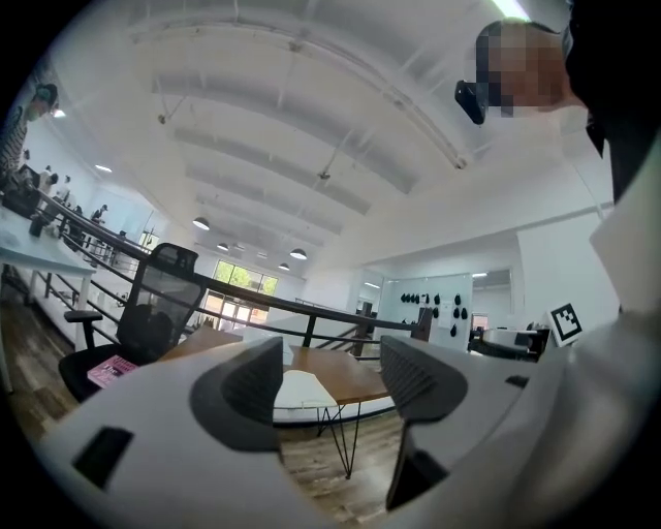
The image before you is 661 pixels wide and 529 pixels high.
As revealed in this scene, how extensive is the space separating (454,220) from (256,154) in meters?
4.091

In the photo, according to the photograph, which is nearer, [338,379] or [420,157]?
[338,379]

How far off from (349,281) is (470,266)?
291.9 cm

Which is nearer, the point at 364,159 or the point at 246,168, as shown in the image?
the point at 364,159

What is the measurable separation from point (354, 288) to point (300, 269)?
3032mm

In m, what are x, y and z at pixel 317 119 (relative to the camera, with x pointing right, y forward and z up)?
(-0.221, 1.989, 2.325)

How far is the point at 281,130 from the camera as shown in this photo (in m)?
2.275

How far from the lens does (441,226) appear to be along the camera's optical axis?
2054mm

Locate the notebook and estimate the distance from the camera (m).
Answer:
(298, 391), 0.440 m

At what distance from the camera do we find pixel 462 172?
6.112ft

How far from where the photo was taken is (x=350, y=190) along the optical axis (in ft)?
11.856

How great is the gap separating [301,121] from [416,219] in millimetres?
2583

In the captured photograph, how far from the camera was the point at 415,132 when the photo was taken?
176.4cm

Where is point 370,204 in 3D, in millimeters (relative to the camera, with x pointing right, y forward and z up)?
(1029, 3910, 1556)

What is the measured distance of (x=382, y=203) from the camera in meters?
3.641

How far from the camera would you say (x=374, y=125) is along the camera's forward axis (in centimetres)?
189.2

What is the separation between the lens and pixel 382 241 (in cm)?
322.0

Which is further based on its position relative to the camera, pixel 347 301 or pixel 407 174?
pixel 347 301
